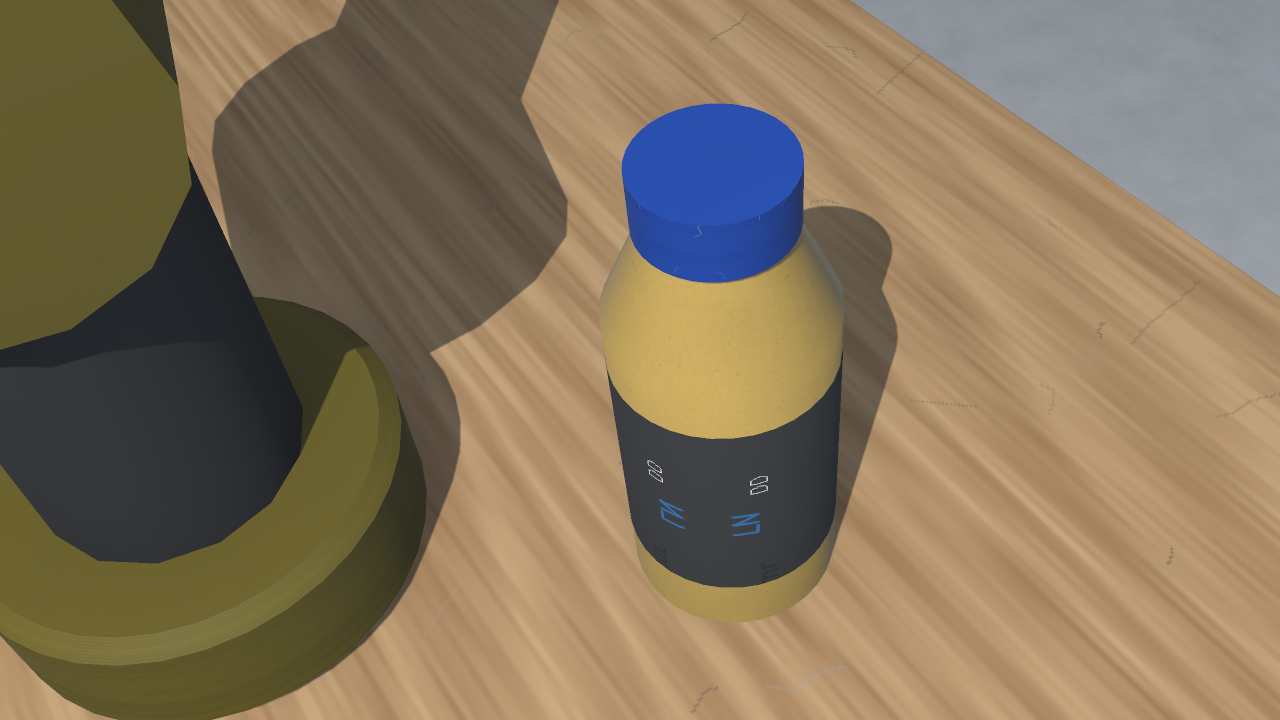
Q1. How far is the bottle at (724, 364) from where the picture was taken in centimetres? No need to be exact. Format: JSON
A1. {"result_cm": 23}

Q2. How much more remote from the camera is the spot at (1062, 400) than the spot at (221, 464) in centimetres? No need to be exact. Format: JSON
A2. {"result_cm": 6}

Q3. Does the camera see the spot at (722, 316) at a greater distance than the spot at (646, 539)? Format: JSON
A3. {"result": false}

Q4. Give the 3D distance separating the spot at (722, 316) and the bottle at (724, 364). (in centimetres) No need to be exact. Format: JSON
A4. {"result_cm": 1}

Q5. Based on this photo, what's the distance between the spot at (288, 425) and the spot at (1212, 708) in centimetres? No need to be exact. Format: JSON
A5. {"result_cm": 20}

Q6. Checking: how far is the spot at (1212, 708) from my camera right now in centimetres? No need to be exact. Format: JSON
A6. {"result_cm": 27}

